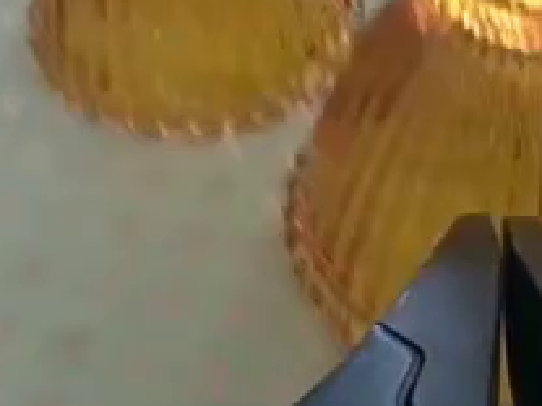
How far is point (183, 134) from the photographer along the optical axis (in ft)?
0.54

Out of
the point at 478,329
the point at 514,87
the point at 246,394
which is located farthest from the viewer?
the point at 246,394

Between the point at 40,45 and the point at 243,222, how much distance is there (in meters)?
0.06

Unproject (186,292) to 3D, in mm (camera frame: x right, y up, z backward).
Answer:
(-13, -14, -145)

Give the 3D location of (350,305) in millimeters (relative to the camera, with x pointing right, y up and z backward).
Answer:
(13, -16, -133)

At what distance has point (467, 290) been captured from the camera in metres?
0.08

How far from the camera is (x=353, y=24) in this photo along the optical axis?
0.564 ft

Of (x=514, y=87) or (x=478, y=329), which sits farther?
(x=514, y=87)

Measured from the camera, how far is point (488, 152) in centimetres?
10.8

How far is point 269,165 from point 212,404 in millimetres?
46

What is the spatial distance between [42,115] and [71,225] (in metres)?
0.03

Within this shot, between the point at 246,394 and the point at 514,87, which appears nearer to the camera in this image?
the point at 514,87

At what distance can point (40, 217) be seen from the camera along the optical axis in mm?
156

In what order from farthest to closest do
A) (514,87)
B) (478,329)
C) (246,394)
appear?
(246,394) > (514,87) > (478,329)

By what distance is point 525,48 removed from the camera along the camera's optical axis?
0.10m

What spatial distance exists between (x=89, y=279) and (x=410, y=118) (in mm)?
64

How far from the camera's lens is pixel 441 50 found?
0.11 meters

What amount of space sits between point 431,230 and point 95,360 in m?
0.06

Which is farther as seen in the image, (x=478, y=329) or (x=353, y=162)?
(x=353, y=162)

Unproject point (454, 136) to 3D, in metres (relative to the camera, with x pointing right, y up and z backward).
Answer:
(0.024, 0.009, -0.109)

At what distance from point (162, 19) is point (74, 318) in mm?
54

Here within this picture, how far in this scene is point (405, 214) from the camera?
0.390 feet

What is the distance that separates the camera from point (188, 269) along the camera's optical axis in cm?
14.8
